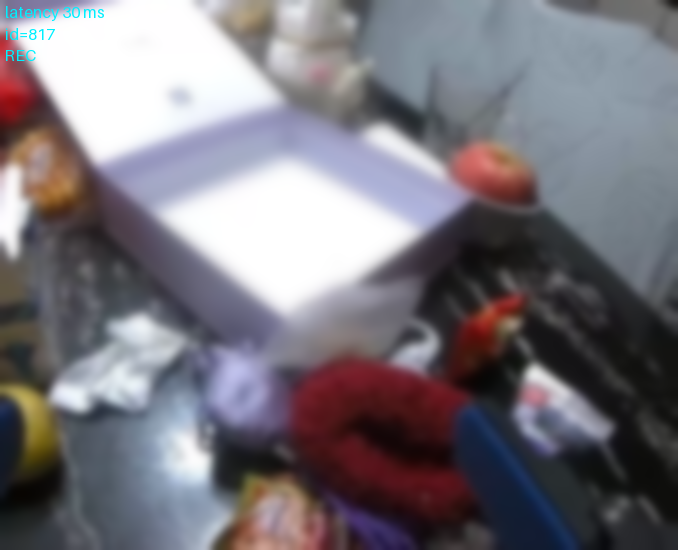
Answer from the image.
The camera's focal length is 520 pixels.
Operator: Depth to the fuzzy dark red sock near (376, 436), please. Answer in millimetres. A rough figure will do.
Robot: 230 mm
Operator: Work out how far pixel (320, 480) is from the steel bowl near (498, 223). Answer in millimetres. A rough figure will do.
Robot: 292 mm
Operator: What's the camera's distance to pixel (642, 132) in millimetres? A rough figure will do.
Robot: 582 mm
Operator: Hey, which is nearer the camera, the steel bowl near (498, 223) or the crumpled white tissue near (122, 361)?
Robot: The crumpled white tissue
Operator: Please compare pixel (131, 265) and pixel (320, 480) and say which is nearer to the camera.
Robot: Pixel (320, 480)
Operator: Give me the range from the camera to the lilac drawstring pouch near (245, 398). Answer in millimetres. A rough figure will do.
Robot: 258 mm
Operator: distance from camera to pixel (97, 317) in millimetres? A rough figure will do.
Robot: 339 mm
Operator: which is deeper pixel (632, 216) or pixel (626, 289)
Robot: Pixel (632, 216)
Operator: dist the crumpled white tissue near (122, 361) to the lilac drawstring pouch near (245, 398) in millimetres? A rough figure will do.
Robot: 93 mm
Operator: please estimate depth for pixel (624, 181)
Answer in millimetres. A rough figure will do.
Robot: 600 mm
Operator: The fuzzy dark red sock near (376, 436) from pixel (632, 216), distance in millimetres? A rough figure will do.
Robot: 533 mm
